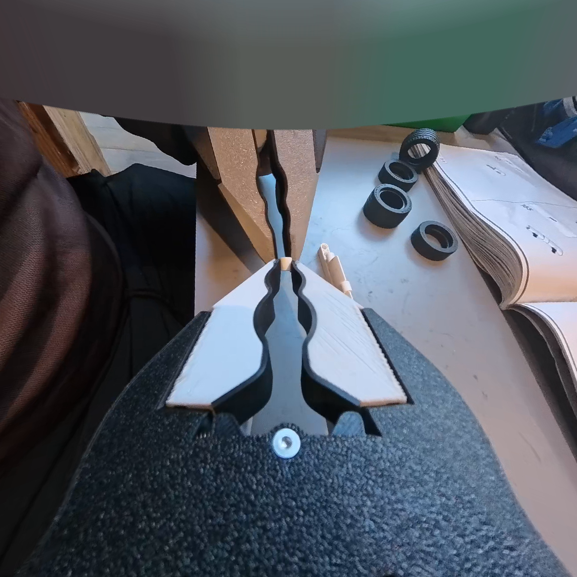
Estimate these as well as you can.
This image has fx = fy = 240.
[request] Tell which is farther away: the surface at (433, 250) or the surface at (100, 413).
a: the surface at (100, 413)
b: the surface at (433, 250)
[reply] b
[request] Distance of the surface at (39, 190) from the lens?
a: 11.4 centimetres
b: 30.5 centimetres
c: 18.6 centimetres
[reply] c
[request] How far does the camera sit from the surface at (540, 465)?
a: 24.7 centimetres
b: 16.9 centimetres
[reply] b
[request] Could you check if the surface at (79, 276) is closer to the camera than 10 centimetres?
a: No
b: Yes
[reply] a
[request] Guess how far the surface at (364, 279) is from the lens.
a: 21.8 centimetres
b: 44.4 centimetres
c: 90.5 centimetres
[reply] a
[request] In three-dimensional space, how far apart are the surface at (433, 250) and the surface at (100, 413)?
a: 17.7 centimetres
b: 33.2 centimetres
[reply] b
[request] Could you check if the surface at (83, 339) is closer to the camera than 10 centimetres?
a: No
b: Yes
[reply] a
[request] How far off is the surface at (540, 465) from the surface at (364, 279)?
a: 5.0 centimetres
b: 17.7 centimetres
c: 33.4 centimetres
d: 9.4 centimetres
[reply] b
